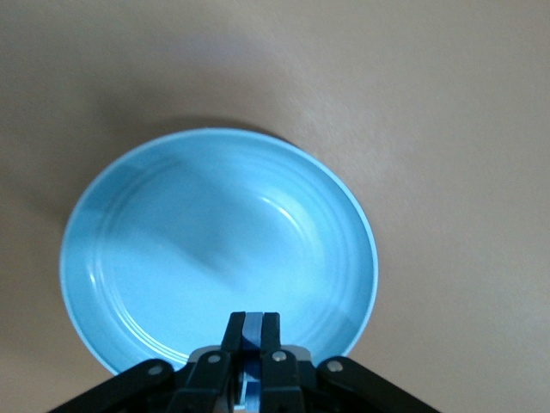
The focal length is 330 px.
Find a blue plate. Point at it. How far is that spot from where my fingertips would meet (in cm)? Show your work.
Where the fingertips would meet: at (254, 329), depth ≈ 16.4 cm
Blue plate: at (209, 224), depth ≈ 21.7 cm
Forward = object depth - fingertip depth = 21.7 - 16.4 = 5.3 cm
Right of the fingertips ≈ -3.3 cm
Down from the fingertips ≈ -4.9 cm
Straight-line distance = √(forward² + right² + down²) = √(5.3² + (-3.3)² + (-4.9)²) = 7.9 cm
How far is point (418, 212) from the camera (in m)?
0.230
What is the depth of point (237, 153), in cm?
19.8
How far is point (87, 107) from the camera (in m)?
0.194
